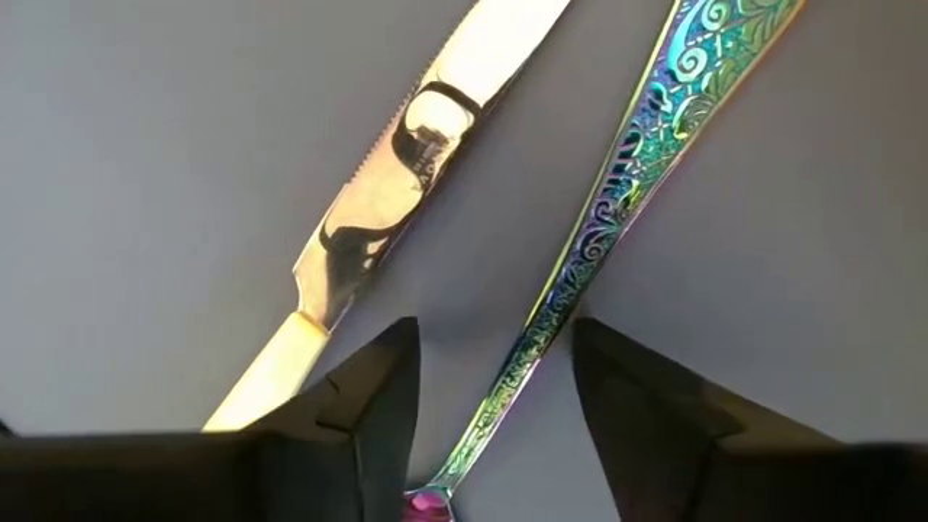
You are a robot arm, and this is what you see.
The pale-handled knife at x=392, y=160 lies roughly 1.9 in from the fingertips.
